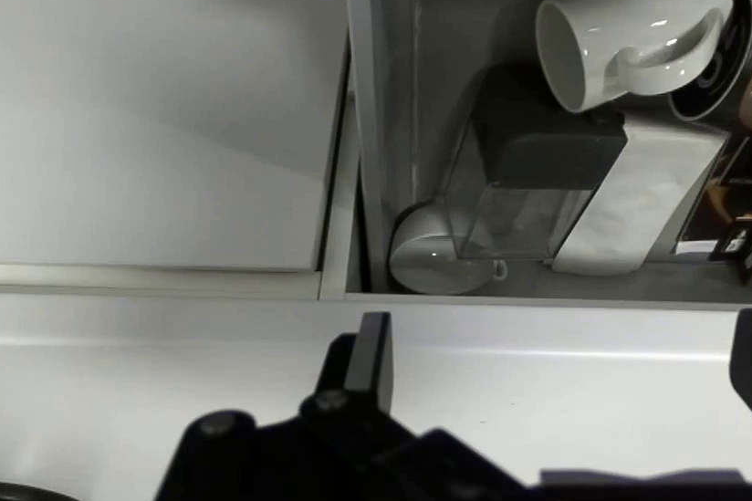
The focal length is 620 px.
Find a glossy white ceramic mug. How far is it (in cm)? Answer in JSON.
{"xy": [617, 33], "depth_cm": 34.8}
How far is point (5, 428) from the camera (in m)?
0.52
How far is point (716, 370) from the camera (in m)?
0.41
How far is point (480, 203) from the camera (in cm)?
46.7
